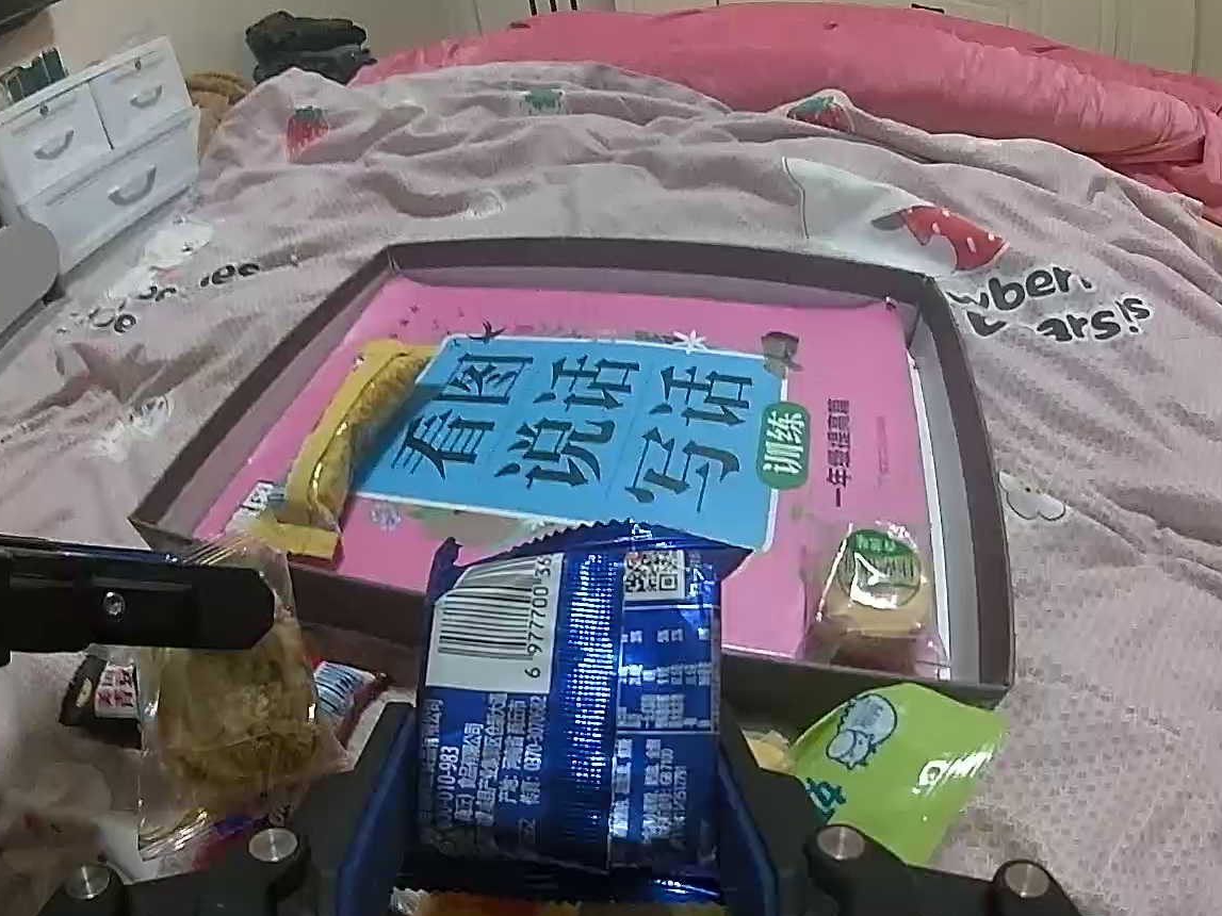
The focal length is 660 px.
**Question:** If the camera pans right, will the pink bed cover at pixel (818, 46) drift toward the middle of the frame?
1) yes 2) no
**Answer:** 1

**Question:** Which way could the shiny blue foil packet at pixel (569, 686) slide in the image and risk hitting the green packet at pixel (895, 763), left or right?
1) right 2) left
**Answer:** 1

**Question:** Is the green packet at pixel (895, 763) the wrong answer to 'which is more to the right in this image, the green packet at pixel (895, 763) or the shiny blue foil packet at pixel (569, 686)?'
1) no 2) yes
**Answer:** 1

